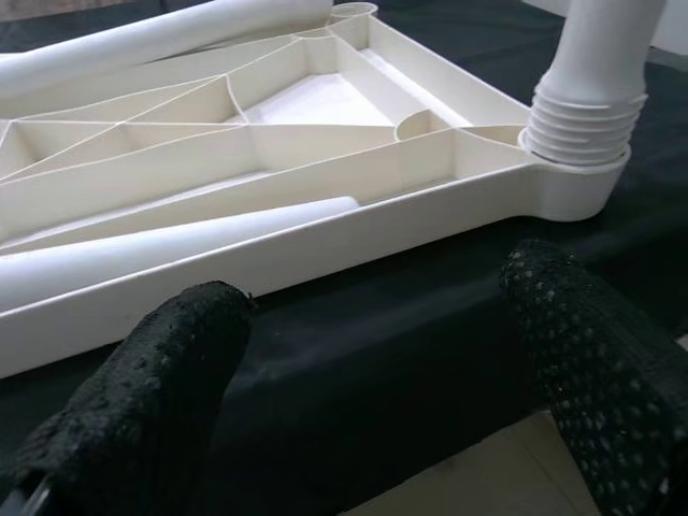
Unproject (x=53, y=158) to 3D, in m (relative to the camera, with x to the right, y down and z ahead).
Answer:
(-0.173, -0.057, 0.256)

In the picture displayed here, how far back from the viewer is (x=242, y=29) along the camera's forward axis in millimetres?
373

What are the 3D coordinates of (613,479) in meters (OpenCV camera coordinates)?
(0.039, 0.033, 0.064)

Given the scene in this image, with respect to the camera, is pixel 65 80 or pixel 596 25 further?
pixel 65 80

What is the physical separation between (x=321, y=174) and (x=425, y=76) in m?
0.16

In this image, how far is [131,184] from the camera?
0.810 ft

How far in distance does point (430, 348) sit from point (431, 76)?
22.8 centimetres

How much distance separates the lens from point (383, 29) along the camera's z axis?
39.0 centimetres

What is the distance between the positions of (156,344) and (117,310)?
0.11m

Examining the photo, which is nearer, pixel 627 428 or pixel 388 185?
pixel 627 428

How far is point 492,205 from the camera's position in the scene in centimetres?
20.0

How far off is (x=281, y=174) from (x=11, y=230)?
150mm

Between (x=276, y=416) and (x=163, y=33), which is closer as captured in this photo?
(x=276, y=416)

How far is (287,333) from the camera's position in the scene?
17.8 centimetres

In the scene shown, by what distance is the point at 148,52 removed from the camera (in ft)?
1.15

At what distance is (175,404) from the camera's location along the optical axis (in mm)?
64

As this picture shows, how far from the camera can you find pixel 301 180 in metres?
0.22
